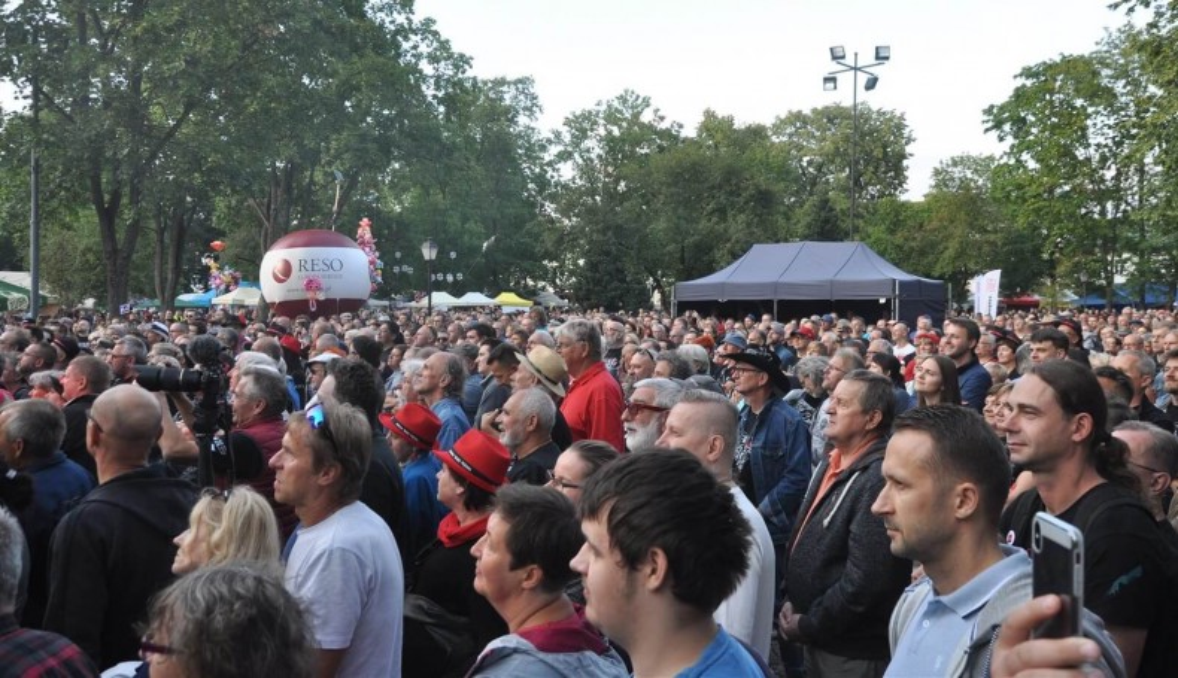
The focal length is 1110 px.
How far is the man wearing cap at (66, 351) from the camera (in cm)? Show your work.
Endpoints: (63, 337), (63, 369)
True size: about 29.4 cm
Size in the image = 369 - 337 = 32 px
Depth = focal length * true size / size in the image = 1110 * 29.4 / 32 = 1019.8 cm
